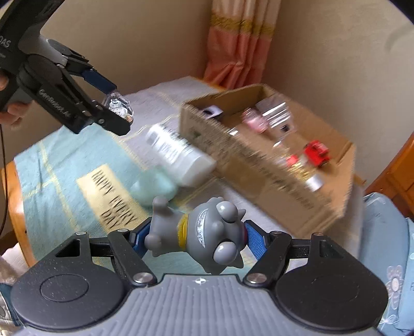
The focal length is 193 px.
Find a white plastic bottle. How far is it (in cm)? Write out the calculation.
Position in the image: (178, 152)
Edges: (165, 170), (187, 141)
Size in pixels = sqrt((187 - 165)^2 + (170 - 141)^2) = 36 px
Physical size ≈ 4.4 cm
Depth = focal length * physical size / size in pixels = 193 * 4.4 / 36 = 23.6 cm
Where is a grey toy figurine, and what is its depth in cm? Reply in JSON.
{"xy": [201, 232], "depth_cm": 10.0}
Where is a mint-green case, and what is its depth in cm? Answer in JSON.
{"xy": [152, 187], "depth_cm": 22.2}
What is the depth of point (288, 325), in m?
0.034
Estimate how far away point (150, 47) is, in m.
0.542
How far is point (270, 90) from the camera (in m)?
0.383
